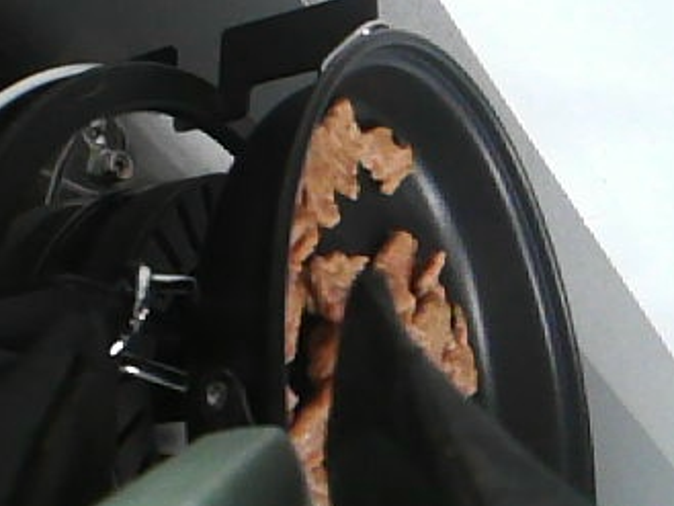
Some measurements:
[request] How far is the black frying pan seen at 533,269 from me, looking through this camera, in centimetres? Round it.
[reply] 29
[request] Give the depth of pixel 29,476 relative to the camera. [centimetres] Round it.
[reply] 8
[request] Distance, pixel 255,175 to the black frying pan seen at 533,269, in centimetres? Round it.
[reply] 13
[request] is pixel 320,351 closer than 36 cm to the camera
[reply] yep
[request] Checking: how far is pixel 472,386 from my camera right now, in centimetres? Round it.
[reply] 29
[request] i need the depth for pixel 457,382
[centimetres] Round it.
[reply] 27
